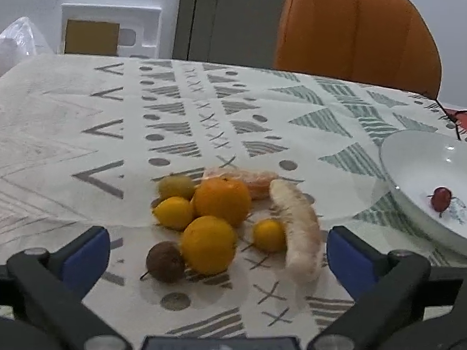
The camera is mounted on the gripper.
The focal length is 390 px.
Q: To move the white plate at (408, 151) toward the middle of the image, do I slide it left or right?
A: left
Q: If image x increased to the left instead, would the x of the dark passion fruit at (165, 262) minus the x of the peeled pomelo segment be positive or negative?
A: positive
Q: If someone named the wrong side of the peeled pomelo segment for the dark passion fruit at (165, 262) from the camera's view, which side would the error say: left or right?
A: right
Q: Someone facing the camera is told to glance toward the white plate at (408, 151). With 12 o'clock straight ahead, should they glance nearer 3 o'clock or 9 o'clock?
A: 9 o'clock
